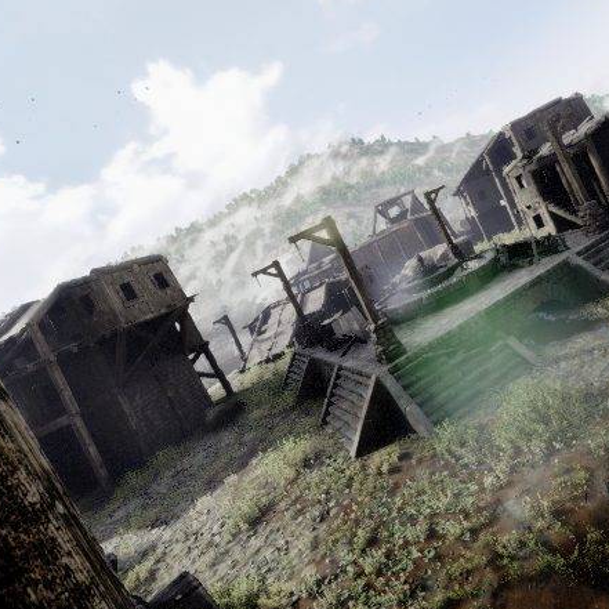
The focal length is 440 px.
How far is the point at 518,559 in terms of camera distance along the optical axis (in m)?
6.57

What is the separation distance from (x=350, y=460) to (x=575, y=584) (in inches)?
270

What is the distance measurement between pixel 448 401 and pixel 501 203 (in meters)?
31.6

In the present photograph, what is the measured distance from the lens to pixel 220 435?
21.7 meters

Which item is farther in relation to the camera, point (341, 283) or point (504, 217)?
point (504, 217)

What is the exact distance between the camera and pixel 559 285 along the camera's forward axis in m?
14.0

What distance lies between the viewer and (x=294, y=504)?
11767 mm

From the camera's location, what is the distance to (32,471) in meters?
1.29

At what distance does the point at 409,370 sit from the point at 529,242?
26.4ft

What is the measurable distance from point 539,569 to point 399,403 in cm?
587

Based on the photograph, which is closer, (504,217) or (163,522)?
(163,522)

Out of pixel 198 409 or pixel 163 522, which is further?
pixel 198 409

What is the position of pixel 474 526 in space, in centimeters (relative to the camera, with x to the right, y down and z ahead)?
(288, 367, 754)

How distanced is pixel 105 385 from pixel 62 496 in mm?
24206

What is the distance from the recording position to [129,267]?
24.1 metres

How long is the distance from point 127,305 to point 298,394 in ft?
31.8

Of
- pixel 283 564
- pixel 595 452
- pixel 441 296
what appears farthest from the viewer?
pixel 441 296

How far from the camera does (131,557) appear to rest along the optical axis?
551 inches

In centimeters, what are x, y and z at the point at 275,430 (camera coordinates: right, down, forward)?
(-96, 469, 1777)

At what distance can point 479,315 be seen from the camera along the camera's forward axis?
43.8 feet

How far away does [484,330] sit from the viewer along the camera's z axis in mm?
13352

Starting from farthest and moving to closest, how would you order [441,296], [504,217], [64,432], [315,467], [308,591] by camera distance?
[504,217] → [64,432] → [441,296] → [315,467] → [308,591]

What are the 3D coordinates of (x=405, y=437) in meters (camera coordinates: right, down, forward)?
(2.75, 3.47, 11.95)
